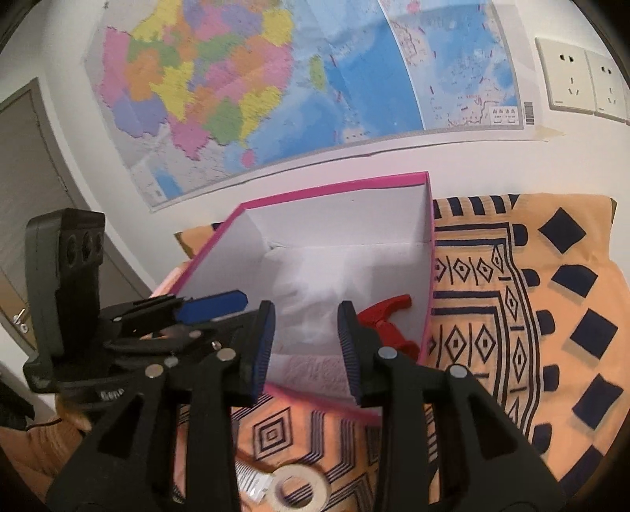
The camera depth at the point at <312, 387> is 19.4 centimeters.
Comparing the point at <478, 206> and the point at <220, 247>, the more distant object is the point at <220, 247>.
The image puts the point at <337, 229> at a depth of 34.6 centimeters.
As the crow flies, the point at <312, 387> to the point at <248, 247> is 26.4 centimeters.
